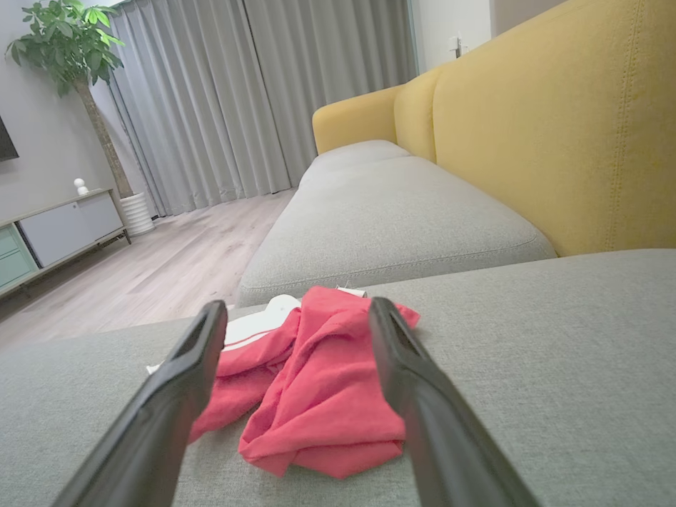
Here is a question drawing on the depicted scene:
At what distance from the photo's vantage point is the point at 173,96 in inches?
135.58

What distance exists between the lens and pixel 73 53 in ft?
8.350

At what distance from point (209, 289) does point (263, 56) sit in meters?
2.668

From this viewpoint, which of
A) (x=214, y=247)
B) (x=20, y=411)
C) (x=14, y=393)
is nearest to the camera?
(x=20, y=411)

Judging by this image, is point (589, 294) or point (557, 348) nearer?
point (557, 348)

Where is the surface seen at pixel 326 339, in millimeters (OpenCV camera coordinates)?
(-8, 60, 242)

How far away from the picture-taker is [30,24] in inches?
101.29

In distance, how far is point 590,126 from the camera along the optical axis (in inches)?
20.71

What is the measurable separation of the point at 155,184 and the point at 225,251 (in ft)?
7.364

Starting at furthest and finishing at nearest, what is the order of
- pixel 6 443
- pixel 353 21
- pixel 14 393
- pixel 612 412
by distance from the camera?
pixel 353 21 > pixel 14 393 > pixel 6 443 > pixel 612 412

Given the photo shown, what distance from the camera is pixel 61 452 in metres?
0.244

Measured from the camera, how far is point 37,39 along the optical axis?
2.390 metres

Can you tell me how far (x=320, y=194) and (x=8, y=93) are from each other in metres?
2.837

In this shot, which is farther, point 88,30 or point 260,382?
point 88,30

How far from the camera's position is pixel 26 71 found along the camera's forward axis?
8.199ft

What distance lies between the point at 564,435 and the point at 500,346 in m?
0.085

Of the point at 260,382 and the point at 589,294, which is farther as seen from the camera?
the point at 589,294

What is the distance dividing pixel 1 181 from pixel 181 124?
1.751 meters

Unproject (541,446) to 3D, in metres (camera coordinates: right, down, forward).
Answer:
(0.115, 0.109, 0.203)

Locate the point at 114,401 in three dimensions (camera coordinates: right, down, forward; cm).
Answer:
(-20.7, 13.7, 29.2)

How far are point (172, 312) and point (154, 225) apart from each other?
8.130 ft

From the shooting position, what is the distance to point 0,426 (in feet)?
0.944

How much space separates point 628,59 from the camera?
1.547ft
